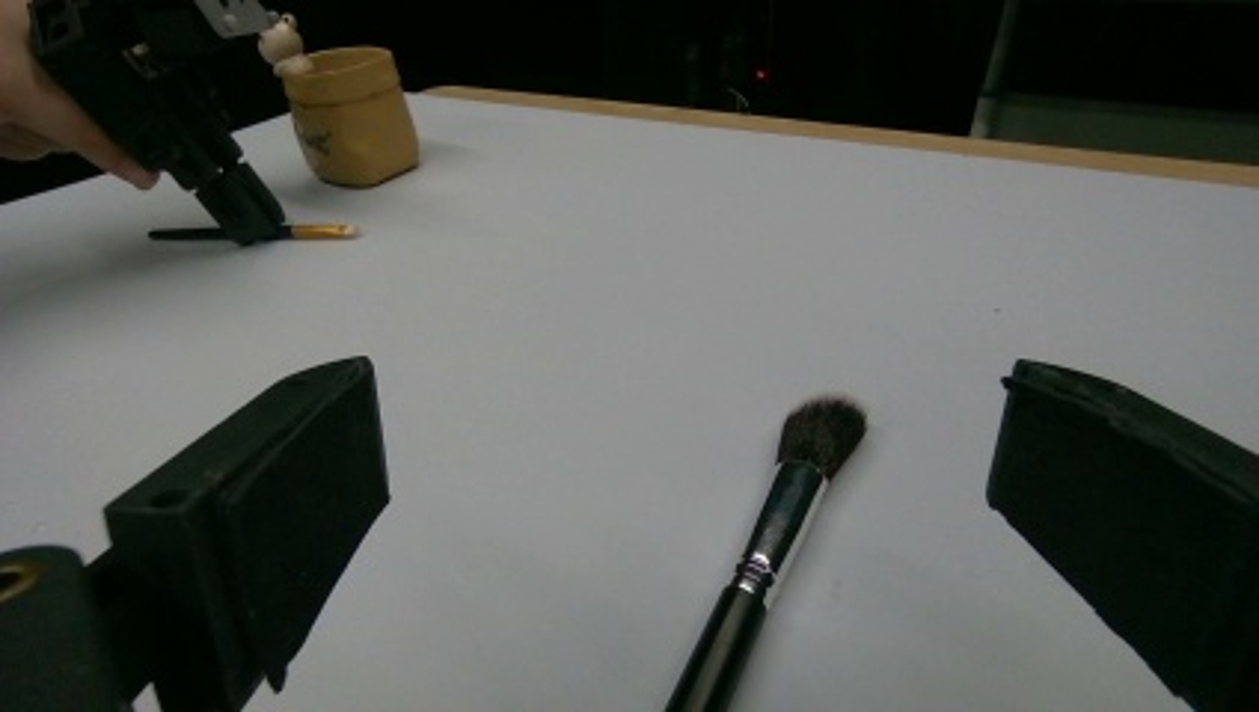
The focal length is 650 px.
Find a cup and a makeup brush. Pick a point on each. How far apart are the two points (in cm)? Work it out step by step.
Cup: pixel (348, 102), depth ≈ 41.8 cm
Makeup brush: pixel (823, 428), depth ≈ 19.5 cm
Difference across the image ≈ 30.5 cm
Depth difference = 41.8 − 19.5 = 22.3 cm
Distance = √(difference across the image² + depth difference²) = √(30.5² + 22.3²) = 37.8 cm
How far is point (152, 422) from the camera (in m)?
0.247
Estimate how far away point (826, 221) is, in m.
0.345
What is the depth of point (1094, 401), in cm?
7.7
